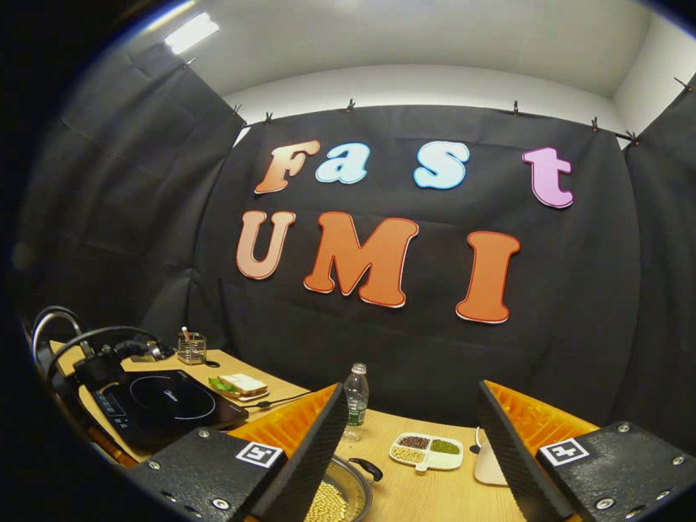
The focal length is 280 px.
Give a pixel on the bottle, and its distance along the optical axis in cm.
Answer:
(355, 400), 50.4 cm

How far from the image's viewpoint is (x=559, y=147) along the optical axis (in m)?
0.70

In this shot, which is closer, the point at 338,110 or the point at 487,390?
the point at 487,390

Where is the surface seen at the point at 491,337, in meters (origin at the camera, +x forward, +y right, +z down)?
(0.672, 0.403, 0.255)

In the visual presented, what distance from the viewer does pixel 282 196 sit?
43.27 inches

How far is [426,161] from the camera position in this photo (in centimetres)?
88.1

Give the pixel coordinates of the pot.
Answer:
(337, 498)

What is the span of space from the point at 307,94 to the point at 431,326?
2496 millimetres

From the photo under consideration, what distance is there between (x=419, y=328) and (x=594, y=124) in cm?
126.2

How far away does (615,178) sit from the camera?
22.59 inches

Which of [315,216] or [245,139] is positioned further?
[245,139]

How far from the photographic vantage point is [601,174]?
1.989ft

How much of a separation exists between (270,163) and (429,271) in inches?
37.43

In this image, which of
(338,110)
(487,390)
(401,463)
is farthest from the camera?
(338,110)

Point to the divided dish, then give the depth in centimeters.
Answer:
[425,451], 42.7 centimeters

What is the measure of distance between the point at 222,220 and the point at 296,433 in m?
1.30

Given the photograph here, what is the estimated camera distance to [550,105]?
1.33 m

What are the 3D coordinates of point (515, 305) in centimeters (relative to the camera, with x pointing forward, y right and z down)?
(66.1, 47.5, 14.7)

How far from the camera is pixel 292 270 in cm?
98.1

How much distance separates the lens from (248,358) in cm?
99.2
